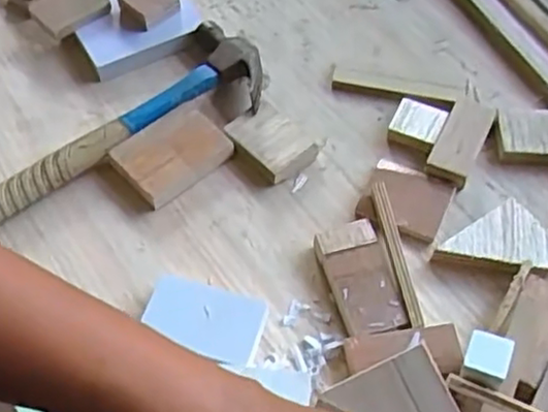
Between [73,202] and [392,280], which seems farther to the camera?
[73,202]

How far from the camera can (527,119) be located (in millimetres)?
563

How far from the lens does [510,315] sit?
0.465m

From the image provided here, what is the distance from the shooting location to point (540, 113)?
22.30 inches

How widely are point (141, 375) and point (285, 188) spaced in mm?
311

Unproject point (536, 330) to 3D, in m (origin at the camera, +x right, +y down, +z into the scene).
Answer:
(0.175, 0.083, 0.455)

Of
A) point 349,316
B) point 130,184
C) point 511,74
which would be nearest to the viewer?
point 349,316

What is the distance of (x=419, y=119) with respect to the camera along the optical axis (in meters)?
0.564

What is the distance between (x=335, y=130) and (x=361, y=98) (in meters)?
0.045

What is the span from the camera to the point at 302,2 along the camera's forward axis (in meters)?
0.667

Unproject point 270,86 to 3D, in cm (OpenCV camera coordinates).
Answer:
(-0.3, -10.7, 60.8)

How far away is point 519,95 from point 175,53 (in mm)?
312

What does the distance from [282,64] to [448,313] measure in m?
0.274

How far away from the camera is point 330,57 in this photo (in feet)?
2.069

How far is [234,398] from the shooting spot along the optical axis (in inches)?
10.05

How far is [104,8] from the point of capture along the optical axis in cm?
63.4

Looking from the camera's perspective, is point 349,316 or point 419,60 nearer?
point 349,316

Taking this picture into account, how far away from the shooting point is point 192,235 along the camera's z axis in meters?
0.522

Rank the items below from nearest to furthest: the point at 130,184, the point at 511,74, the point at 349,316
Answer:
the point at 349,316
the point at 130,184
the point at 511,74

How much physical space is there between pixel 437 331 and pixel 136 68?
35.5 cm

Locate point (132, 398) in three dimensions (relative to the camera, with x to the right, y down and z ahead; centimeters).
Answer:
(-5.0, 6.8, 24.5)

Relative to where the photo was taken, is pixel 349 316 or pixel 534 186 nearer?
pixel 349 316

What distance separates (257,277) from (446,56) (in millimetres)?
288
